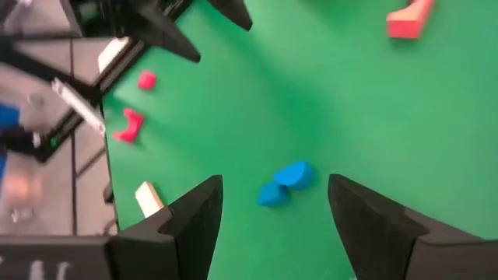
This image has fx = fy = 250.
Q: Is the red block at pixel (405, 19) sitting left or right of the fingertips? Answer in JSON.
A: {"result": "right"}
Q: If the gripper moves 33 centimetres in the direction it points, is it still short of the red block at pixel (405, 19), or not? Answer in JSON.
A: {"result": false}
